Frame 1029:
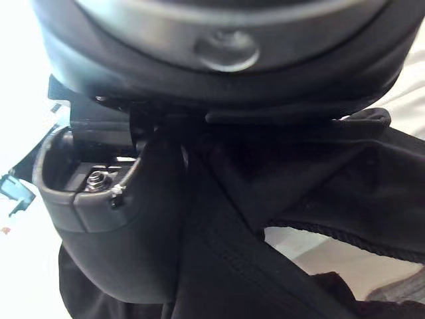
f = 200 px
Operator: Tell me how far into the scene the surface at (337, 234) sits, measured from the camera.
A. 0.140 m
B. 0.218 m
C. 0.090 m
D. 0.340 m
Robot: C.
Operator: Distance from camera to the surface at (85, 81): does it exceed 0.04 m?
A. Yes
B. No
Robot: A.
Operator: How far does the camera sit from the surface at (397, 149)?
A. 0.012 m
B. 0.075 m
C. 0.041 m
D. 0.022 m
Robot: B.
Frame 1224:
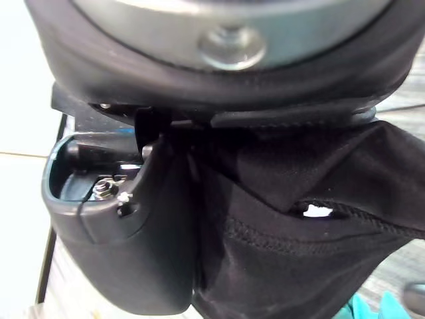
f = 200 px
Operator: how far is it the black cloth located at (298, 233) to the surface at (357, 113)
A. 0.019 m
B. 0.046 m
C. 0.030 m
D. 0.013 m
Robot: B.
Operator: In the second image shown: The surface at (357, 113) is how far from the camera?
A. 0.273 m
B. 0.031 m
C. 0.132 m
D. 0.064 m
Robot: D.
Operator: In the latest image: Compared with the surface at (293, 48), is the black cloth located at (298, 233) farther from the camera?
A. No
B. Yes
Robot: B.
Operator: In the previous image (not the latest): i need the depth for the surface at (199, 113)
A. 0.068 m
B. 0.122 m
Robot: A.
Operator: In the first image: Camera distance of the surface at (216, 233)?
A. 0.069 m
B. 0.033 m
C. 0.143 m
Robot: A.
